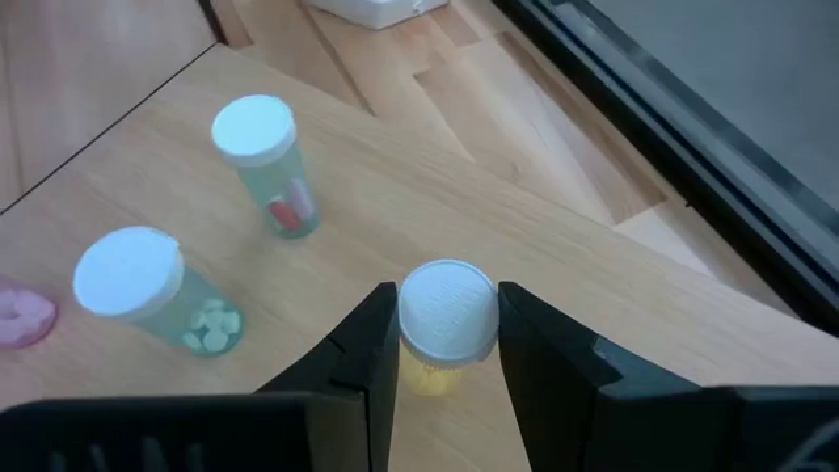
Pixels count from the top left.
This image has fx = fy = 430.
Looking at the pale blue-green medicine bottle at <254, 129>, how wide is it?
Answer: It's about 2.3 cm across.
what depth is the pale blue-green medicine bottle at <254, 129> at
Answer: That's 13.8 cm.
The pink bottle at <28, 310> is how far from the camera?
Answer: The pink bottle at <28, 310> sits about 15.9 cm away.
